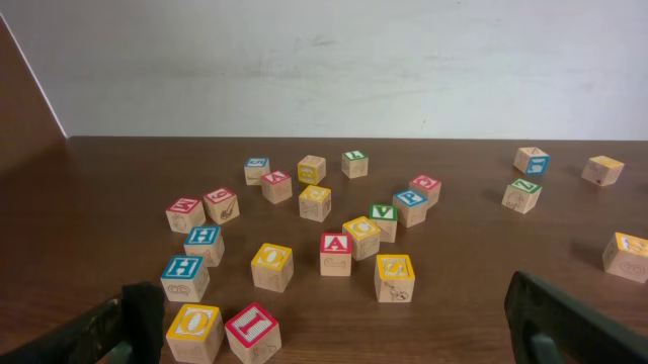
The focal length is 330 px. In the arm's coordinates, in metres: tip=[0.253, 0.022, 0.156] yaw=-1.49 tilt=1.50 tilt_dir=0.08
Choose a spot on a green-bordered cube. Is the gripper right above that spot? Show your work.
Green-bordered cube: pixel (383, 212)
Going straight down, the gripper lands: below the image
Offset right in the image: about 0.064 m
Offset up in the image: about 0.234 m
Image right, in the arm's axes = (cos(yaw), sin(yaw)) = (cos(-1.49), sin(-1.49)) = (0.081, -0.997)
Image up, in the arm's axes = (-sin(yaw), cos(yaw)) = (0.997, 0.081)
Move = offset right * image right + offset up * image up = 0.064 * (0.081, -0.997) + 0.234 * (0.997, 0.081) = (0.238, -0.045) m
New position = tip + move = (0.253, 0.022) + (0.238, -0.045) = (0.491, -0.023) m
Distance to move = sqrt(0.238^2 + (-0.045)^2) = 0.242 m
Lined up (within 0.02 m)? 0.242 >= 0.02, so no
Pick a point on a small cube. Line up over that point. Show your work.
Small cube: pixel (395, 272)
Going straight down, the gripper lands: below the image
Offset right in the image: about 0.061 m
Offset up in the image: about 0.145 m
Image right, in the arm's axes = (cos(yaw), sin(yaw)) = (cos(-1.49), sin(-1.49)) = (0.081, -0.997)
Image up, in the arm's axes = (-sin(yaw), cos(yaw)) = (0.997, 0.081)
Move = offset right * image right + offset up * image up = 0.061 * (0.081, -0.997) + 0.145 * (0.997, 0.081) = (0.150, -0.049) m
New position = tip + move = (0.253, 0.022) + (0.150, -0.049) = (0.403, -0.027) m
Distance to move = sqrt(0.150^2 + (-0.049)^2) = 0.158 m
Lined up already (within 0.02 m)? 0.158 >= 0.02, so no
